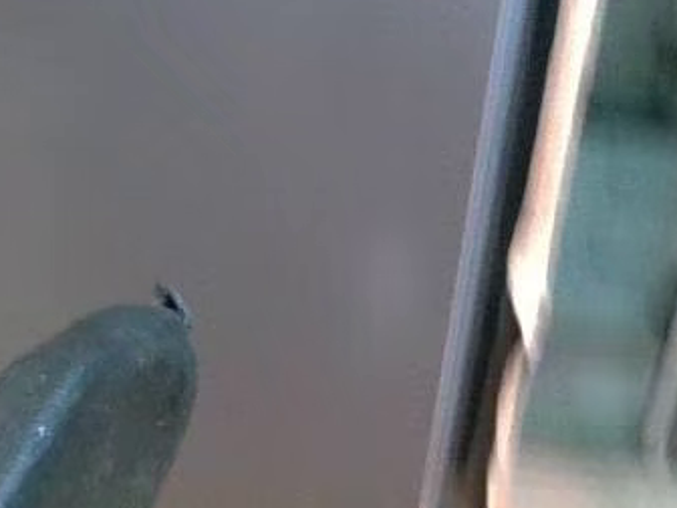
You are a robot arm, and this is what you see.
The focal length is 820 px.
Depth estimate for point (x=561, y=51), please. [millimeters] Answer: About 353 mm.
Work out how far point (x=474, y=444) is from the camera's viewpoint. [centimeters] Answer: About 44.0 cm.
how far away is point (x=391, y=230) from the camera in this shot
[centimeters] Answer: About 40.2 cm.
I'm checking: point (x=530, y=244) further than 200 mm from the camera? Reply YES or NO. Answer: YES.
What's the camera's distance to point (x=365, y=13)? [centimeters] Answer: About 36.0 cm.
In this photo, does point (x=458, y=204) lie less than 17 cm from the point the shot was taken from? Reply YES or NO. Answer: NO.
